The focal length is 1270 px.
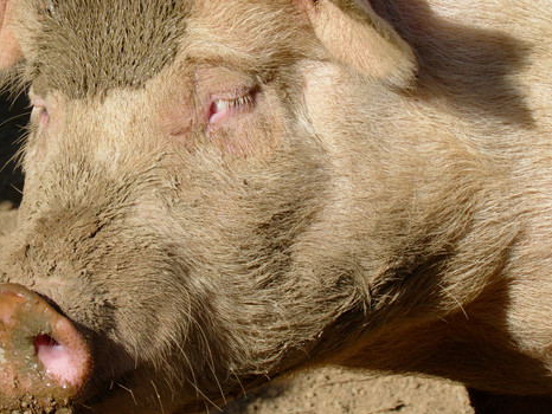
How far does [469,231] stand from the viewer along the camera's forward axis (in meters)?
2.40

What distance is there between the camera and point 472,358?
276cm

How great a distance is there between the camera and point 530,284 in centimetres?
247

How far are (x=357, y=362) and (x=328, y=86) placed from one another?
706 mm

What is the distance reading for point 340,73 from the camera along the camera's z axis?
2.33 meters

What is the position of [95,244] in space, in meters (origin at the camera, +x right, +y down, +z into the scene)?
(-0.32, 0.07, 2.28)

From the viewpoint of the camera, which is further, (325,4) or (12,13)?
(12,13)

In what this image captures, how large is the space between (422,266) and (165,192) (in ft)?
1.69

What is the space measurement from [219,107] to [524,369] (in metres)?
0.90

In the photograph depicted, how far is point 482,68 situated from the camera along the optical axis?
7.55ft

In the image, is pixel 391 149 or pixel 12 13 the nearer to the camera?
pixel 391 149

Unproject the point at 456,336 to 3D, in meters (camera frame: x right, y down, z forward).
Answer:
(0.38, 0.27, 2.69)

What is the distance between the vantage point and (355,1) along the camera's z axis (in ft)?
6.48

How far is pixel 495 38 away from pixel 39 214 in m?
0.90

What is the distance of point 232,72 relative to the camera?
2.31 meters

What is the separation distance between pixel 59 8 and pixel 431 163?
2.53 ft

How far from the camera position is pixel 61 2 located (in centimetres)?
242

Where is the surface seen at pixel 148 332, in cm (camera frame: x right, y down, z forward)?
(-23, 22, 227)

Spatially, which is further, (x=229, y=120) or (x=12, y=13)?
(x=12, y=13)

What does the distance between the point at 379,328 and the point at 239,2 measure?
71 centimetres

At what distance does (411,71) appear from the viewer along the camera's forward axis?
2095mm
